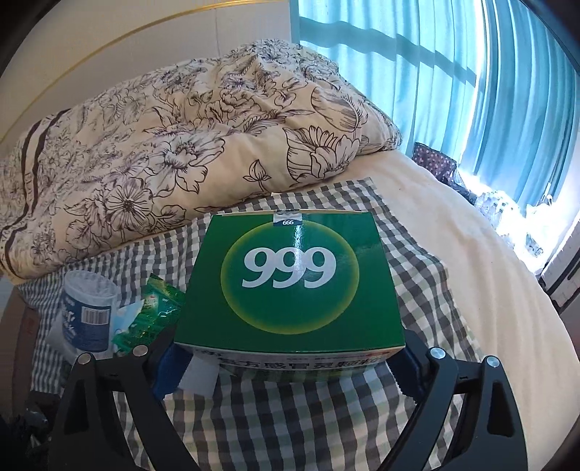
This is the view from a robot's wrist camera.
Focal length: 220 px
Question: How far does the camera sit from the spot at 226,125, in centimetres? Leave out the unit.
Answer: 30.0

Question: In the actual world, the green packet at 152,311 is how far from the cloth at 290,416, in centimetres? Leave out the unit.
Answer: 13.9

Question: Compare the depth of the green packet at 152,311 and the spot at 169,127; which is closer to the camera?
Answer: green packet at 152,311

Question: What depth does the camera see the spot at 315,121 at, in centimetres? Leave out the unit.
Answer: 26.8

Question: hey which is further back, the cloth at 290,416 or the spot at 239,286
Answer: cloth at 290,416

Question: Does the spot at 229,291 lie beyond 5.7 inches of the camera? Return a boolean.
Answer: false

